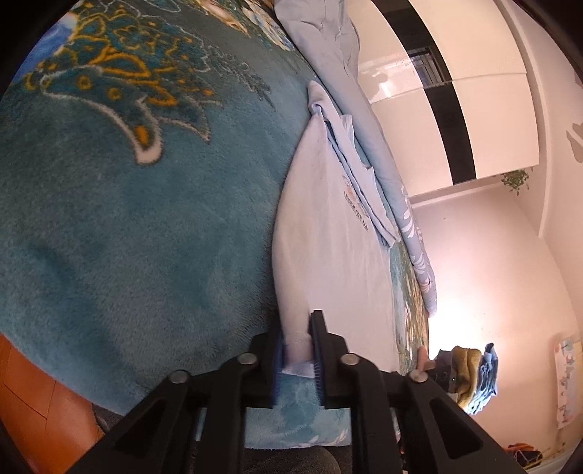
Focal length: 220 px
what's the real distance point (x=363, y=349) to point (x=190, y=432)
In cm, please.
22.7

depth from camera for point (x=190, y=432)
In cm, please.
4.9

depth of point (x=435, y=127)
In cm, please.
142.4

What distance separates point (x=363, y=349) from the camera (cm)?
23.9

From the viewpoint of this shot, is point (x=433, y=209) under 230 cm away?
No

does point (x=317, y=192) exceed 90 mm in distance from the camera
Yes

